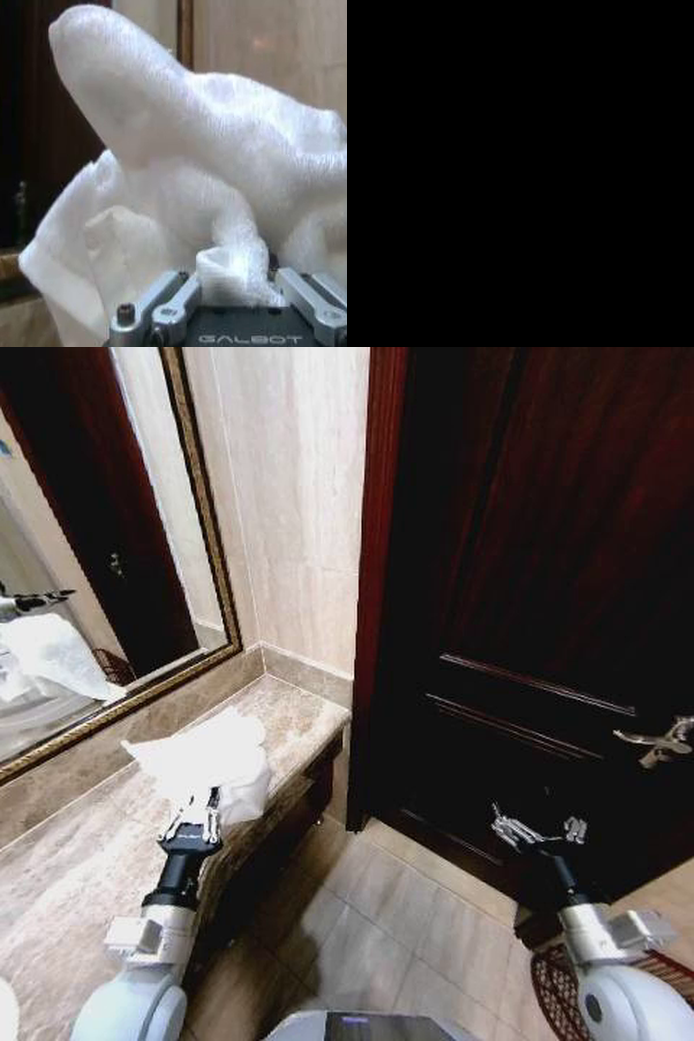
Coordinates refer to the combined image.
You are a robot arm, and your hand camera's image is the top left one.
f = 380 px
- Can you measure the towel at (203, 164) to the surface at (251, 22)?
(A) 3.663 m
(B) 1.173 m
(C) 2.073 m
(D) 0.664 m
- D
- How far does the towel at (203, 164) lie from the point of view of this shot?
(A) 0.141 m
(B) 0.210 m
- B
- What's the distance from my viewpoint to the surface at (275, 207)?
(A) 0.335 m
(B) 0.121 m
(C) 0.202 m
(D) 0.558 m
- C
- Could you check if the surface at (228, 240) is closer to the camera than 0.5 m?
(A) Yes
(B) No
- A
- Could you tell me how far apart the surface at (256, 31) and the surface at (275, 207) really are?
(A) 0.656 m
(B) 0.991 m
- A
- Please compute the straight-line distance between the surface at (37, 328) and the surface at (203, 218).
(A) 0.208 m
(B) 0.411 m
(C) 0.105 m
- B
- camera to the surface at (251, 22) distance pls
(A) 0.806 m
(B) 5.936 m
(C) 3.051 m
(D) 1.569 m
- A
